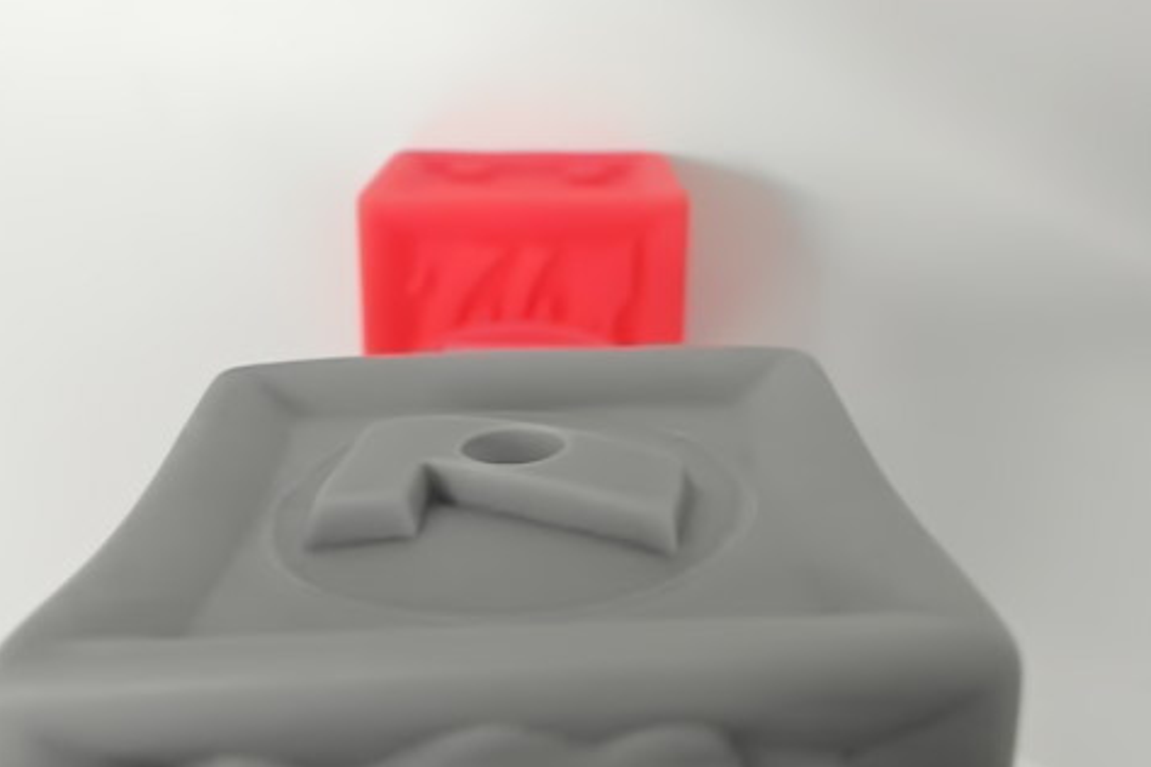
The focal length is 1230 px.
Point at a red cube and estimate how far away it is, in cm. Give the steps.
Pixel: (520, 248)
Endpoints: (364, 253), (686, 242)
Size in the image = sqrt((686 - 364)^2 + (253 - 242)^2) = 322 px
Actual size: about 5.4 cm
Depth = focal length * actual size / size in the image = 1230 * 5.4 / 322 = 20.6 cm
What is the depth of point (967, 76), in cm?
24.7
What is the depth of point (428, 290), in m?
0.21
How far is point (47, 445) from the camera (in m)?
0.27
